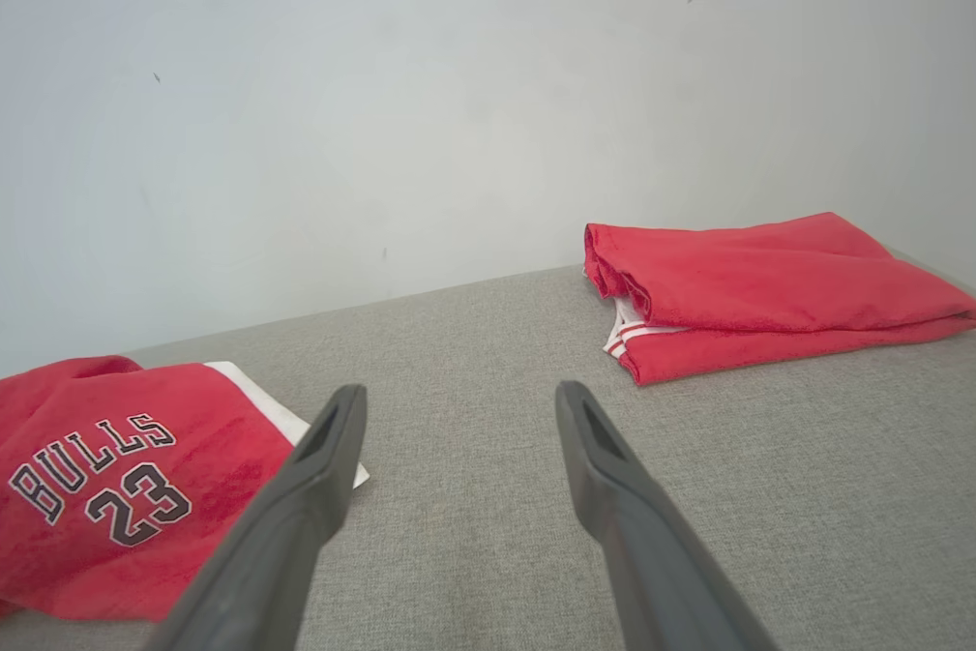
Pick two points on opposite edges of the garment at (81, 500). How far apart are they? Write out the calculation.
Actual size ≈ 12.8 cm
Edge pixels: (76, 359), (86, 618)
Size in the image = √((86 - 76)² + (618 - 359)²) = 259 px
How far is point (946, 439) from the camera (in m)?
0.215
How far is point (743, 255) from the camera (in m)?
0.324
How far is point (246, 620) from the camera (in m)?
0.059
